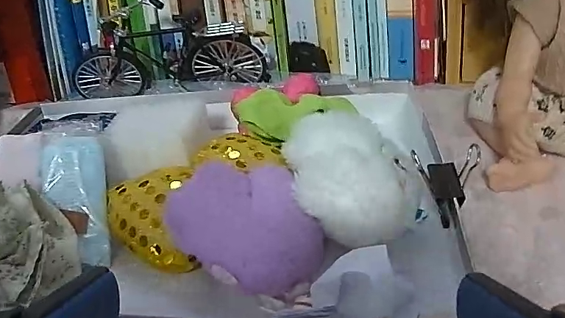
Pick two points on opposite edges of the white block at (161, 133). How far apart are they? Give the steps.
Real size ≈ 6.7 cm
Edge pixels: (105, 149), (207, 122)
Size in pixels = √((207 - 105)² + (149 - 122)²) = 106 px
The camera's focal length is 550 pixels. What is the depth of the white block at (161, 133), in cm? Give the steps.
Depth = focal length × real size / size in pixels = 550 × 6.7 / 106 = 34.8 cm
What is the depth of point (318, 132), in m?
0.289
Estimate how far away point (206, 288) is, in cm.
26.4
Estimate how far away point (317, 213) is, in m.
0.259
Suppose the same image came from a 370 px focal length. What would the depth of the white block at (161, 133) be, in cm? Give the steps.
Depth = focal length × real size / size in pixels = 370 × 6.7 / 106 = 23.4 cm
